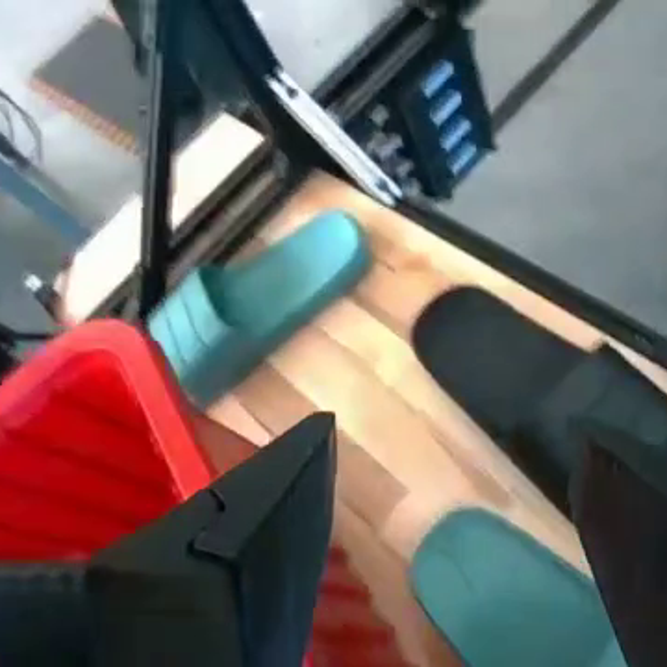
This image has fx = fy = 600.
1. How far must the jaws travel forward to reach the level of the green slide at (501, 578)?
(A) 0.37 m
(B) 0.21 m
B
2. Is moving up or moving down in the wrist cam view what aims the gripper at the green slide at (501, 578)?
(A) down
(B) up
A
3. Is the green slide at (501, 578) right of the gripper or left of it?
(A) right
(B) left
A
